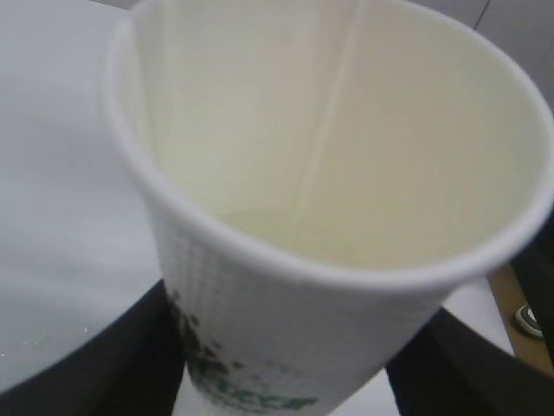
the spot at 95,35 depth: 44.8 cm
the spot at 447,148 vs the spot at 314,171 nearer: the spot at 447,148
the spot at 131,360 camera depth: 7.8 cm
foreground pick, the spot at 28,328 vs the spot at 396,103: the spot at 396,103
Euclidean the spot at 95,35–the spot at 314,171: 40.6 cm
